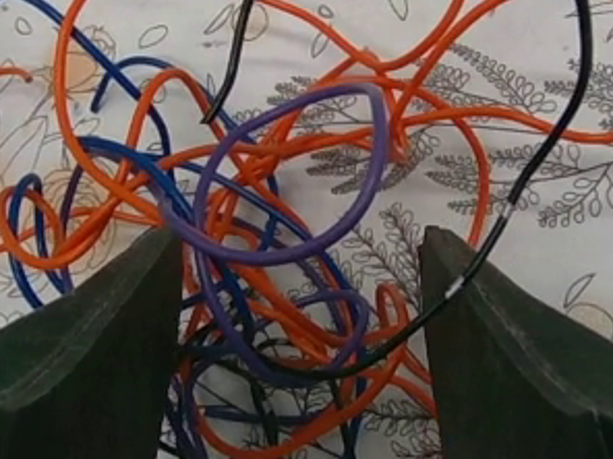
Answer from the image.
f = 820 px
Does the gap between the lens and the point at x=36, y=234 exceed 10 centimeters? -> Yes.
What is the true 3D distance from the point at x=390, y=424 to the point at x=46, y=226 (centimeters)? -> About 9.4 centimeters.
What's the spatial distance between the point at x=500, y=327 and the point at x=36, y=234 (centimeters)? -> About 13.4 centimeters.
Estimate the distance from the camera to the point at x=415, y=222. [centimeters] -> About 17.1 centimeters.
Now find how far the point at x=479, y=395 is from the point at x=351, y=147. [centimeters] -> About 8.4 centimeters.
